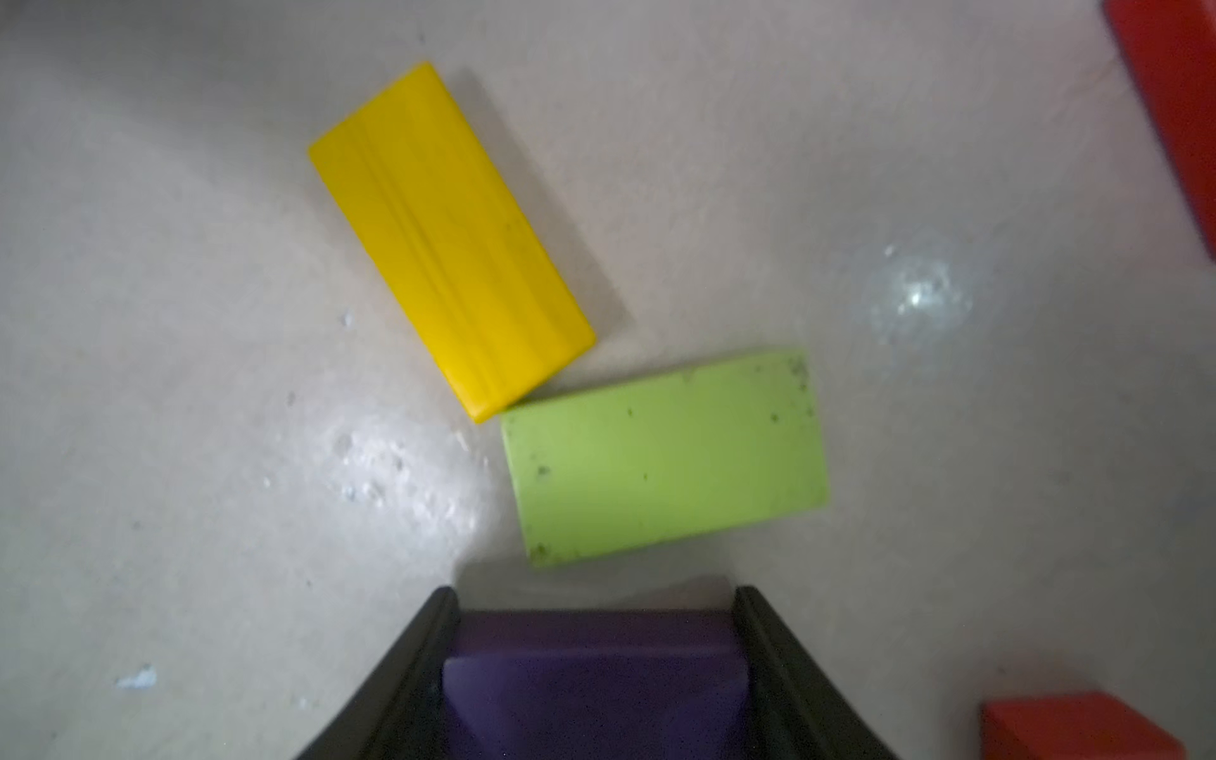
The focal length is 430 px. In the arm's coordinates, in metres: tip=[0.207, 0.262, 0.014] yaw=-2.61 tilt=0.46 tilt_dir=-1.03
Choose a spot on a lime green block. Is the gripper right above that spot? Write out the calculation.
Lime green block: pixel (690, 452)
Where the gripper would land: (604, 620)
Error right in the picture ≈ 0.016 m
Error up in the picture ≈ 0.037 m
Picture right, in the arm's axes = (cos(yaw), sin(yaw)) = (cos(-2.61), sin(-2.61)) = (-0.862, -0.507)
Picture up, in the arm's axes = (-sin(yaw), cos(yaw)) = (0.507, -0.862)
Move = error right · picture right + error up · picture up = 0.016 · (-0.862, -0.507) + 0.037 · (0.507, -0.862) = (0.005, -0.040) m
New position = tip + move = (0.207, 0.262) + (0.005, -0.040) = (0.212, 0.222) m
Distance to move = √(0.005² + (-0.040)²) = 0.040 m
Lined up (within 0.02 m)? 0.040 ≥ 0.02, so no
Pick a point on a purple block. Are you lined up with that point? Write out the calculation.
Purple block: pixel (559, 684)
Where the gripper would land: (604, 620)
Error right in the picture ≈ -0.009 m
Error up in the picture ≈ -0.003 m
Picture right, in the arm's axes = (cos(yaw), sin(yaw)) = (cos(-2.61), sin(-2.61)) = (-0.862, -0.507)
Picture up, in the arm's axes = (-sin(yaw), cos(yaw)) = (0.507, -0.862)
Move = error right · picture right + error up · picture up = -0.009 · (-0.862, -0.507) + (-0.003) · (0.507, -0.862) = (0.006, 0.007) m
New position = tip + move = (0.207, 0.262) + (0.006, 0.007) = (0.213, 0.269) m
Distance to move = √(0.006² + 0.007²) = 0.009 m
Lined up (within 0.02 m)? 0.009 < 0.02, so yes
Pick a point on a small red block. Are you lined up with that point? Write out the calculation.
Small red block: pixel (1070, 726)
Where the gripper would land: (604, 620)
Error right in the picture ≈ 0.103 m
Error up in the picture ≈ -0.020 m
Picture right, in the arm's axes = (cos(yaw), sin(yaw)) = (cos(-2.61), sin(-2.61)) = (-0.862, -0.507)
Picture up, in the arm's axes = (-sin(yaw), cos(yaw)) = (0.507, -0.862)
Move = error right · picture right + error up · picture up = 0.103 · (-0.862, -0.507) + (-0.020) · (0.507, -0.862) = (-0.099, -0.035) m
New position = tip + move = (0.207, 0.262) + (-0.099, -0.035) = (0.108, 0.227) m
Distance to move = √((-0.099)² + (-0.035)²) = 0.105 m
Lined up (within 0.02 m)? 0.105 ≥ 0.02, so no
